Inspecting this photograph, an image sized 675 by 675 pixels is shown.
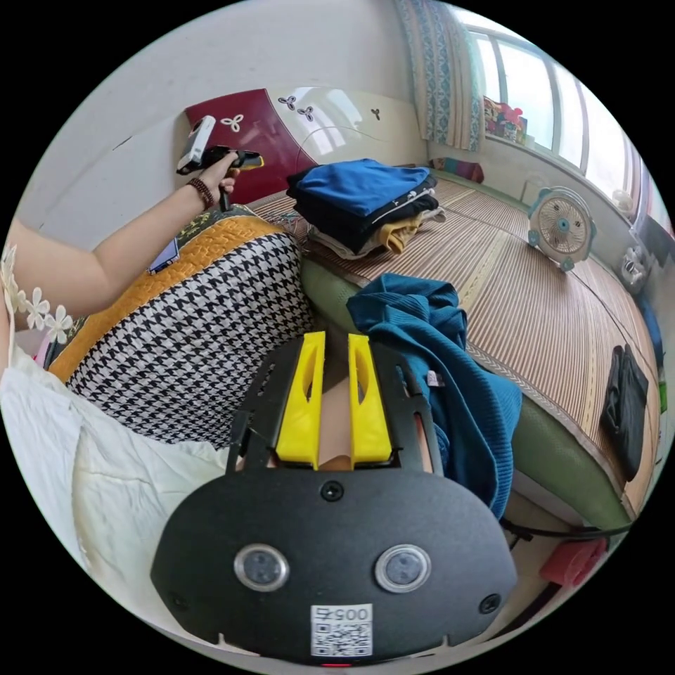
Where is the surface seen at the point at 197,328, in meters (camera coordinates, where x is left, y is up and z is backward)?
(0.271, 0.024, -0.320)

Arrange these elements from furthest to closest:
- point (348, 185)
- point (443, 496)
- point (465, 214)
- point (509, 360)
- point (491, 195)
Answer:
point (491, 195)
point (465, 214)
point (348, 185)
point (509, 360)
point (443, 496)

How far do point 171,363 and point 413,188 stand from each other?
2.114ft

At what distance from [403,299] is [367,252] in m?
0.212

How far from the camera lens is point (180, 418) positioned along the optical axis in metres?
0.375

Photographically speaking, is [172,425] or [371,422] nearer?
[371,422]

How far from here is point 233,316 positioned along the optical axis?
37.4cm

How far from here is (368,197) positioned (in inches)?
12.90

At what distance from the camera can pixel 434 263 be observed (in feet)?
1.398

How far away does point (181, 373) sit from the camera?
1.079 ft

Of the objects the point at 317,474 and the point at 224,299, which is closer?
the point at 317,474

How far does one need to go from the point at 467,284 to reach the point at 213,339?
56.2cm

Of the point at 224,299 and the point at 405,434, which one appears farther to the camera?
the point at 224,299

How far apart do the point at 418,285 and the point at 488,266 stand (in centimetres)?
25.5

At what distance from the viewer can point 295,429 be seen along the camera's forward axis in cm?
6.7

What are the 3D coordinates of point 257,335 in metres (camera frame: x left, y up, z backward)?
(0.198, 0.012, -0.455)

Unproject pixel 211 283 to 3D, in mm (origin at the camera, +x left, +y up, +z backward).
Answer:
(234, 104, -311)

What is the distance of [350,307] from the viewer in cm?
38.6

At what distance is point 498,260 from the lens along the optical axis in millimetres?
423

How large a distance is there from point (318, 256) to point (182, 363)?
40.2 cm

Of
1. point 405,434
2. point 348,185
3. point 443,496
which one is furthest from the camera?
point 348,185

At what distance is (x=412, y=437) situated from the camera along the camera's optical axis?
0.208 feet

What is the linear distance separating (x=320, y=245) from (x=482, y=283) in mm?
426
